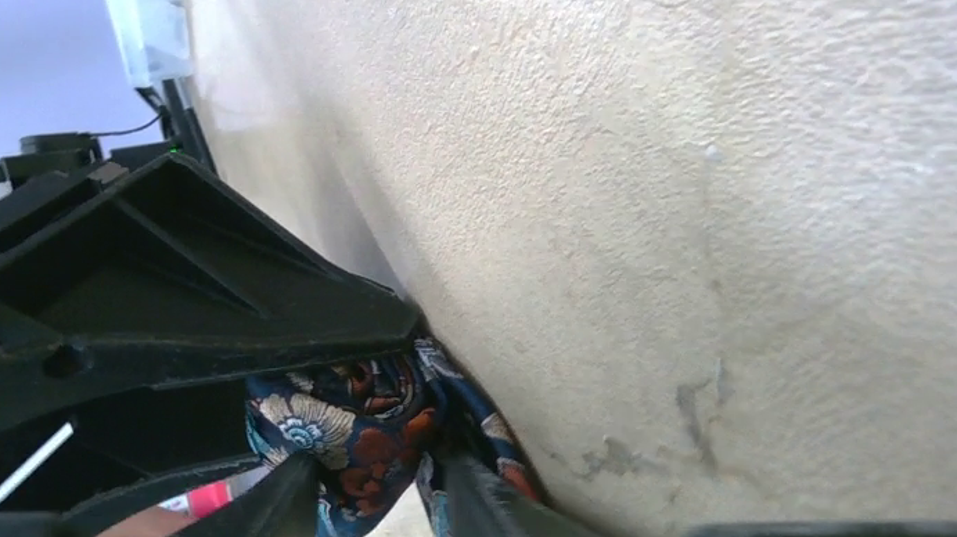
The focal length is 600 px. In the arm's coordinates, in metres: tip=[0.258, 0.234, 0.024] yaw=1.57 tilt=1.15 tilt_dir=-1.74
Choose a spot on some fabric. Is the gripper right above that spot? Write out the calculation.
Fabric: at (358, 413)
Going straight down, the gripper lands at: (431, 435)
Gap right in the image ≈ -0.004 m
Gap up in the image ≈ 0.011 m
Image right, in the arm's axes = (cos(yaw), sin(yaw)) = (cos(1.57), sin(1.57)) = (0.001, 1.000)
Image up, in the arm's axes = (-sin(yaw), cos(yaw)) = (-1.000, 0.001)
Move = gap right · image right + gap up · image up = -0.004 · (0.001, 1.000) + 0.011 · (-1.000, 0.001) = (-0.011, -0.004) m
Target = tip + move = (0.258, 0.234) + (-0.011, -0.004) = (0.247, 0.230) m
Length of the move = √((-0.011)² + (-0.004)²) = 0.012 m
Lined up (within 0.02 m)? 0.012 < 0.02, so yes
